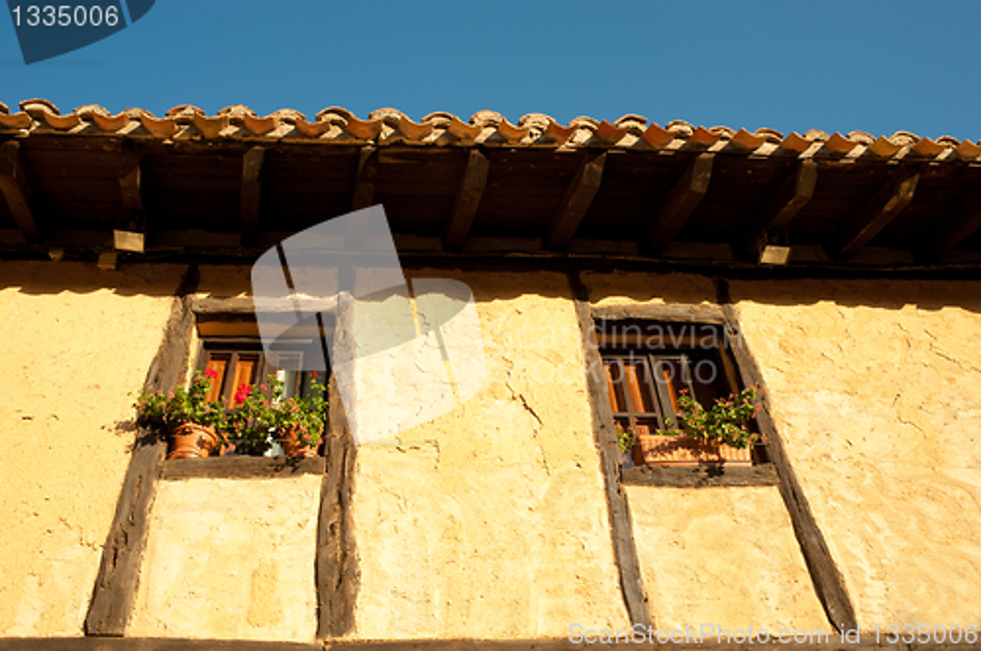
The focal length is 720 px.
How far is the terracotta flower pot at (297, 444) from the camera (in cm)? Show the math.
Endpoints: (278, 440), (321, 440)
Actual size ≈ 24.8 cm
Apparent size = 321 - 278 = 43 px
Depth = focal length * actual size / apparent size = 720 * 24.8 / 43 = 415.3 cm
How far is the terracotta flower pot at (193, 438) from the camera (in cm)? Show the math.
Endpoints: (169, 440), (218, 440)
Actual size ≈ 28.8 cm
Apparent size = 218 - 169 = 49 px
Depth = focal length * actual size / apparent size = 720 * 28.8 / 49 = 423.2 cm
